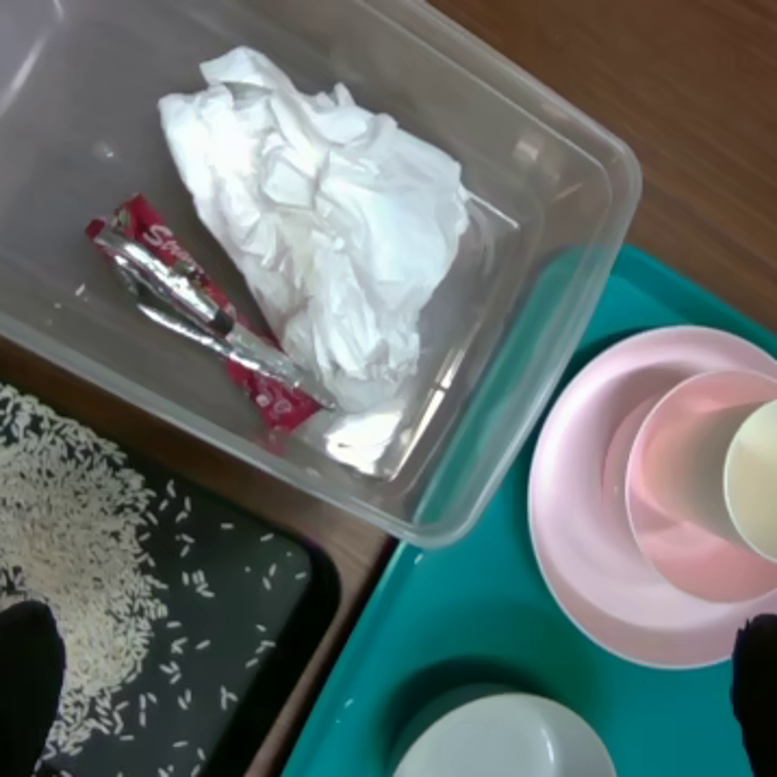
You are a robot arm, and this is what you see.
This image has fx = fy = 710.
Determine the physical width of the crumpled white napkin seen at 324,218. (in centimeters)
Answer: ~11.1 cm
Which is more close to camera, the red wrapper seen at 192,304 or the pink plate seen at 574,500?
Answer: the red wrapper
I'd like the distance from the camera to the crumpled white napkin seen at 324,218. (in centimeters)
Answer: ~32.0 cm
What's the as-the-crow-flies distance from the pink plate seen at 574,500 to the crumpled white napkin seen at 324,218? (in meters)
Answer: ~0.197 m
